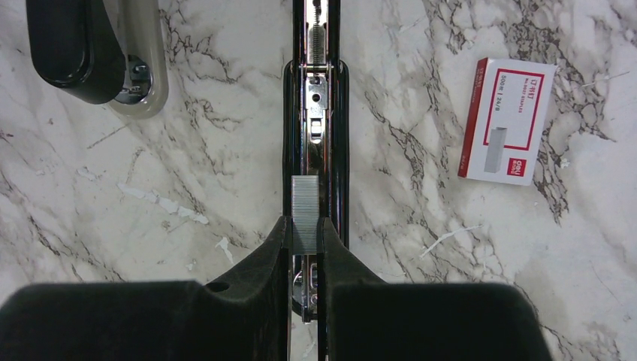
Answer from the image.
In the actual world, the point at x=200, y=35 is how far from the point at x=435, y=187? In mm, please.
167 millimetres

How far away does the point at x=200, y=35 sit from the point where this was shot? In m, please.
0.190 metres

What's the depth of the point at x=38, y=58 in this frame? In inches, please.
5.3 inches

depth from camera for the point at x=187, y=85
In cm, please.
19.4 centimetres

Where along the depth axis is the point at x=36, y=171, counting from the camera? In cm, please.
20.3 centimetres

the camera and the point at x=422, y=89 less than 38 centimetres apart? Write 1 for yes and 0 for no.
1

